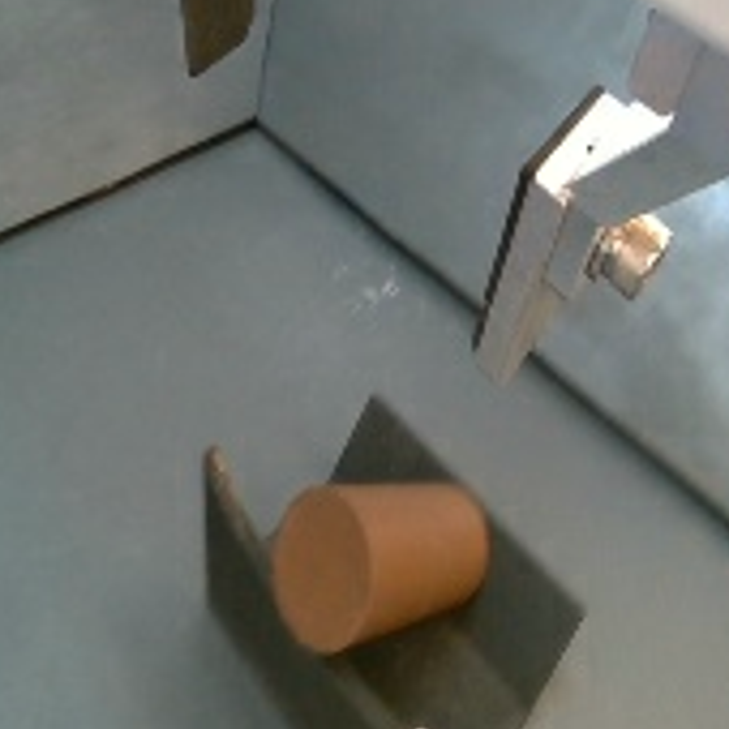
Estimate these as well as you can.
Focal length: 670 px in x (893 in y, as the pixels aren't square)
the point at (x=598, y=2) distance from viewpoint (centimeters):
44
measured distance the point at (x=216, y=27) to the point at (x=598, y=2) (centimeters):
37
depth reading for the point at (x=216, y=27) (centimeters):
14
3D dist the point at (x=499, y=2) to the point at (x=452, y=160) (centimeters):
9
